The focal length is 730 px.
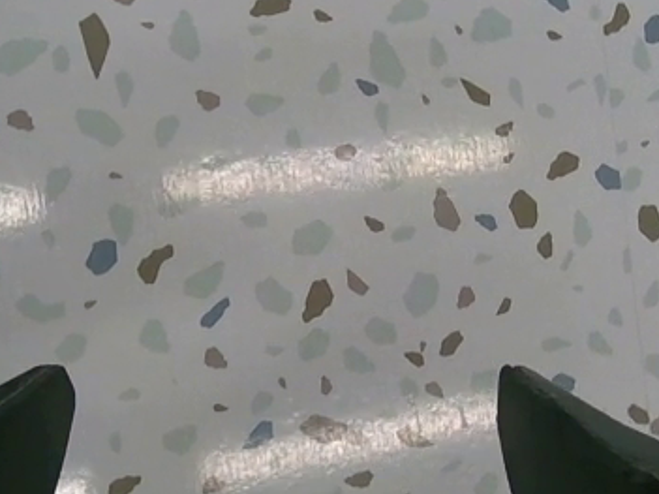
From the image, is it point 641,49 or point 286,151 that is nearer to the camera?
point 286,151

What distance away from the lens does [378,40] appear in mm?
340

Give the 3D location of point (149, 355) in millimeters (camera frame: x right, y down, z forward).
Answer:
(-78, 47, 313)

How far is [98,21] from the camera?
0.311 metres

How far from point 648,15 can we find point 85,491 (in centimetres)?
35.3

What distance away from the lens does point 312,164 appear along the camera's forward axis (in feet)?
1.088

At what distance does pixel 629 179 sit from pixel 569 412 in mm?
288

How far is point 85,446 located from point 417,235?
0.174 meters

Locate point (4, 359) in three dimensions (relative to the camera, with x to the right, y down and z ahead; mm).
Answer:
(-134, 47, 299)

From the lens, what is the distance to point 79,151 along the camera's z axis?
1.011ft

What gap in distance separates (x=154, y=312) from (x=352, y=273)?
8.9cm

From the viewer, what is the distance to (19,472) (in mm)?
120

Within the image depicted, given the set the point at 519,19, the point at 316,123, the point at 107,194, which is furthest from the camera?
the point at 519,19

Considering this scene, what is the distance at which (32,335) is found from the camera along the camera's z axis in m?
0.302

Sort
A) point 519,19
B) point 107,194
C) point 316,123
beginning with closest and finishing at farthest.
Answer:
1. point 107,194
2. point 316,123
3. point 519,19

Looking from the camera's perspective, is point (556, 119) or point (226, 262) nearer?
point (226, 262)

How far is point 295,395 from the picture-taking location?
12.90 inches

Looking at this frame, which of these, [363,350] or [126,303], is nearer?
[126,303]

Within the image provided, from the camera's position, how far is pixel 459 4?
35.0cm

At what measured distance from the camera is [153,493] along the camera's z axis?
312 mm

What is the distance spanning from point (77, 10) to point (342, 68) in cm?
11.7

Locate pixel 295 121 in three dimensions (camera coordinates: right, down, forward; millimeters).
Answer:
(-15, -56, 330)

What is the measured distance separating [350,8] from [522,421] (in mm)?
251
